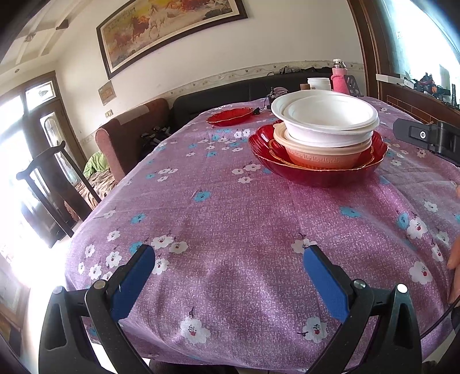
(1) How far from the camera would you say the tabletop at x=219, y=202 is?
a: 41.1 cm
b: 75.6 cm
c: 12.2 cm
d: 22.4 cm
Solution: d
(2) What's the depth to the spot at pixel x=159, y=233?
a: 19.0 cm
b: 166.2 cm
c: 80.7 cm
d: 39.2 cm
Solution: a
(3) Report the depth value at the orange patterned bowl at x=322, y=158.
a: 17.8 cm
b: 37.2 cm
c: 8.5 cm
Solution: a
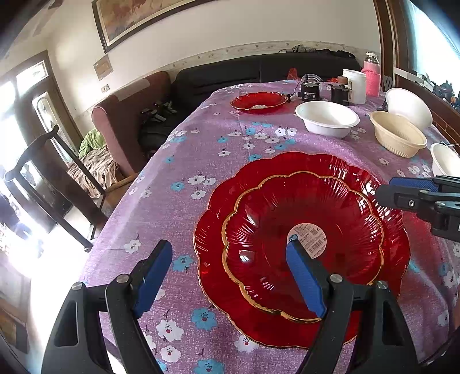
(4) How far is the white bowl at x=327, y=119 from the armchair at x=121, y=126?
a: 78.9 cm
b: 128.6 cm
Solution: b
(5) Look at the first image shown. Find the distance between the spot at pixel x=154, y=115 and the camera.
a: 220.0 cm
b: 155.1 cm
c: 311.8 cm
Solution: b
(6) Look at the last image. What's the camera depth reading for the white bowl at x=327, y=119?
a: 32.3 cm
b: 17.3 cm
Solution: a
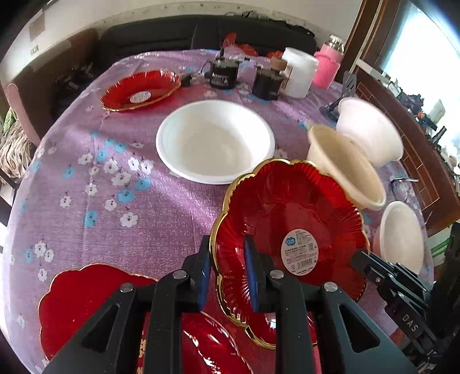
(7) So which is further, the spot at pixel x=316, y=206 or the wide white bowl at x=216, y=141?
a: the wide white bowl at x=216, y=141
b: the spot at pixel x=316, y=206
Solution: a
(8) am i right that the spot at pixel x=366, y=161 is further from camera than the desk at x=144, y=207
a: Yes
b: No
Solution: a
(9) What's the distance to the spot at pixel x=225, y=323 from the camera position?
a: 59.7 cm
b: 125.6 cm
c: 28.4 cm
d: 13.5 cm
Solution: d
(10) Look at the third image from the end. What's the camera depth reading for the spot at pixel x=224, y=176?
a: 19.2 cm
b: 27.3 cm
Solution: b
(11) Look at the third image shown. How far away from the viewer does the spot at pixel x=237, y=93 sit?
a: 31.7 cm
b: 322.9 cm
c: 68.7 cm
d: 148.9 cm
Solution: a
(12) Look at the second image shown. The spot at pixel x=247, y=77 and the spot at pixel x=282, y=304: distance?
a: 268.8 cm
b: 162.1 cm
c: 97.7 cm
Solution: b
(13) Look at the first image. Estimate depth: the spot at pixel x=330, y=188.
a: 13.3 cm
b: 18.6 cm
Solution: b
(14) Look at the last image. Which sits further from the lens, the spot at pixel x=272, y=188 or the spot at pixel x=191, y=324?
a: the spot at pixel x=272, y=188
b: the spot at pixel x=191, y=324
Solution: a
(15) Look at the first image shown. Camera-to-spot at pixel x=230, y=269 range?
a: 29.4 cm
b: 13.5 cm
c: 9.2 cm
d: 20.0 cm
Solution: b
